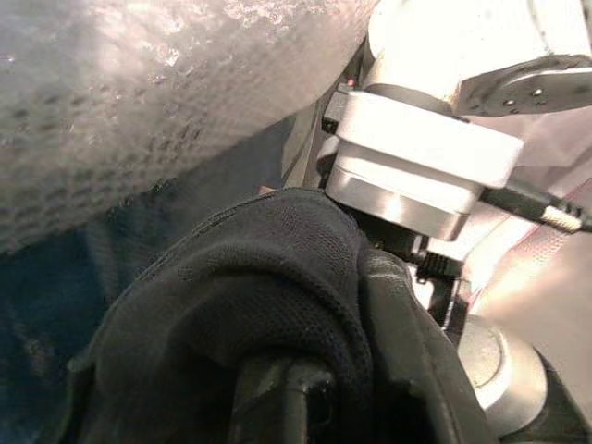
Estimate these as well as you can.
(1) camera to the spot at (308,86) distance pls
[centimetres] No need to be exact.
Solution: 25 centimetres.
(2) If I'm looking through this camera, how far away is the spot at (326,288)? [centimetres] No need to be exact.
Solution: The spot at (326,288) sits about 6 centimetres away.
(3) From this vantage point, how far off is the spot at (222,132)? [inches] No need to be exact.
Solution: I'd estimate 8 inches.
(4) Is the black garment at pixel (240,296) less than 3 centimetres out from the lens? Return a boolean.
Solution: false
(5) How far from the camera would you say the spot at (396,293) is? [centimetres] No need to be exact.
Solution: It's roughly 7 centimetres from the lens.
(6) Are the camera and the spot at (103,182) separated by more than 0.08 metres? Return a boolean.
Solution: true
